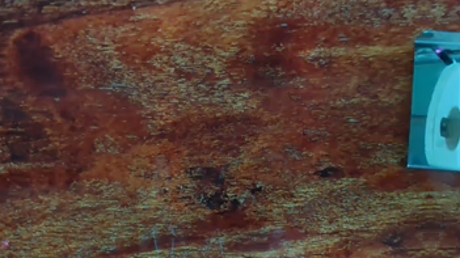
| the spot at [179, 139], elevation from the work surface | 0.0 inches. |
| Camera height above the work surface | 17.5 inches. |
